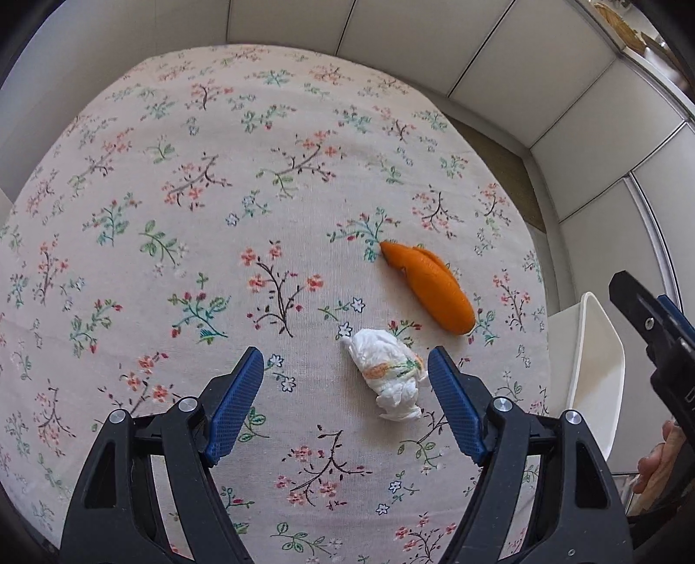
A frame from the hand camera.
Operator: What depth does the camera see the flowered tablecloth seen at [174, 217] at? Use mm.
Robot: Looks like 153 millimetres.
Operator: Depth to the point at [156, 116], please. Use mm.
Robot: Estimated at 168 millimetres.
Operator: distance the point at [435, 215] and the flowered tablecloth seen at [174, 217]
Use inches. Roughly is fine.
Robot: Around 8 inches.
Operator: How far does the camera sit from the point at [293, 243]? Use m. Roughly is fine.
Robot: 0.17 metres.
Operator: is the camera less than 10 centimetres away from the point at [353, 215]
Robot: Nope
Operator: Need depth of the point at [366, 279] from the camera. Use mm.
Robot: Its depth is about 176 millimetres.
